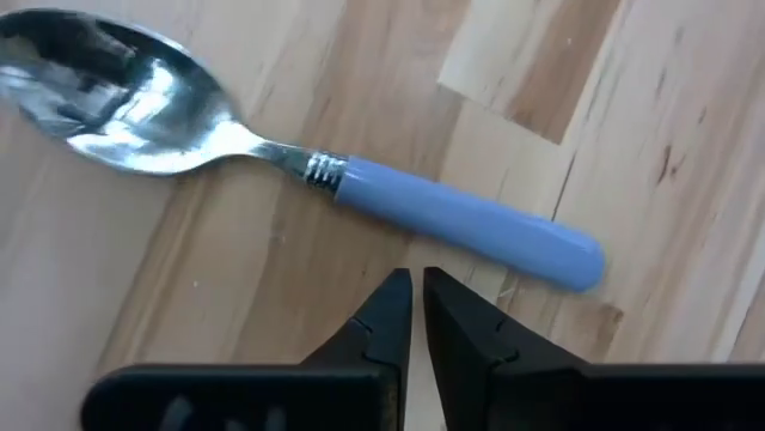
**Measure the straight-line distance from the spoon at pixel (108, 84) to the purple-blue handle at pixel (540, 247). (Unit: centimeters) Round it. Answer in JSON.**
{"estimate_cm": 12}

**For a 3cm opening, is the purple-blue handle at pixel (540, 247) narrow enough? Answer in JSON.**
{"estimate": true}

